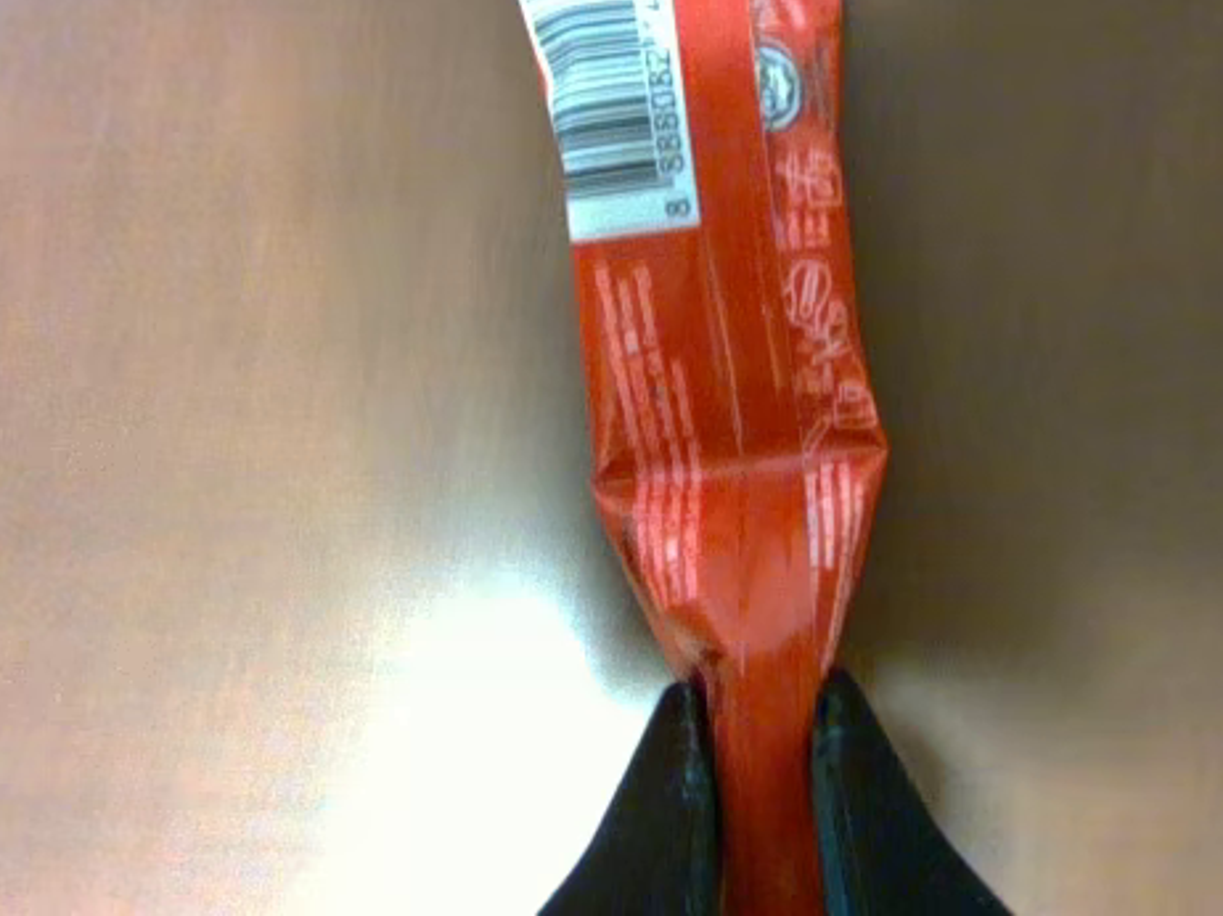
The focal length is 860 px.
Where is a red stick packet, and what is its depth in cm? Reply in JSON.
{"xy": [686, 46], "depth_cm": 8.0}
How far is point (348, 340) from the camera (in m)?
0.107
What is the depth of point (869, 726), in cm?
8.0
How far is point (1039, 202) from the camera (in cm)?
9.8
